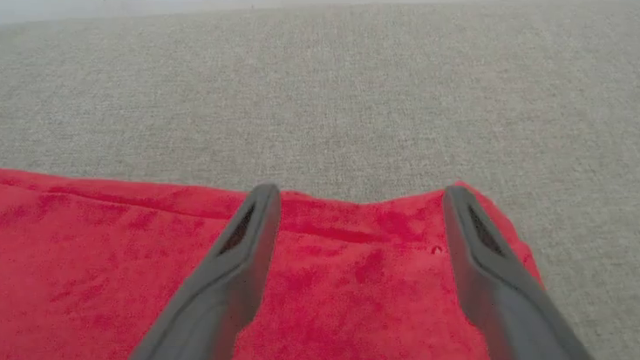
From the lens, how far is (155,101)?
24.2 cm

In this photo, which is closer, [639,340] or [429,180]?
[639,340]

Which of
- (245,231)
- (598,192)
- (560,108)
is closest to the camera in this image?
(245,231)

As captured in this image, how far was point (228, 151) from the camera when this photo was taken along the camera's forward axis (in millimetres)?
212

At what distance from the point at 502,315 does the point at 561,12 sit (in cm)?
31.8

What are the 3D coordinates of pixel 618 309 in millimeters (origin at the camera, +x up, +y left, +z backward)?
(-48, -110, -150)

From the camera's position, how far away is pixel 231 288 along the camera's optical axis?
0.083 meters

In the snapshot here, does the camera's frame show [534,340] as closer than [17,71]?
Yes

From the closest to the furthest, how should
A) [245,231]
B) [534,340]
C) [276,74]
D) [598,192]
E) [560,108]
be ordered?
[534,340] → [245,231] → [598,192] → [560,108] → [276,74]

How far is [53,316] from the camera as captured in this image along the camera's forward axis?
6.36 inches

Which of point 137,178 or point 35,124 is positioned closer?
point 137,178

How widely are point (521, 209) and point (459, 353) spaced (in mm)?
72

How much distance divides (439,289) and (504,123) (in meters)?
0.107

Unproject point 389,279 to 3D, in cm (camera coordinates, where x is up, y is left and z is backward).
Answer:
(-3.6, -2.5, -15.8)

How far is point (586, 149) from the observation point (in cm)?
20.0

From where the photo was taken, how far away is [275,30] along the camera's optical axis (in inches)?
11.79

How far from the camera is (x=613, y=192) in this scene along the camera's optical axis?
0.183 metres

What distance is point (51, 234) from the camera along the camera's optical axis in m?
0.183

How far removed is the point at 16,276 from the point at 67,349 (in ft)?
0.131

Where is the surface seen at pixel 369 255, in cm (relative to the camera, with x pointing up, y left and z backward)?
(-2.9, -1.9, -16.4)

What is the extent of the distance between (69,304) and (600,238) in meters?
0.205

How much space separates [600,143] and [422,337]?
0.142m

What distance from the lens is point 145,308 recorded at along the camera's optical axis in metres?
0.160
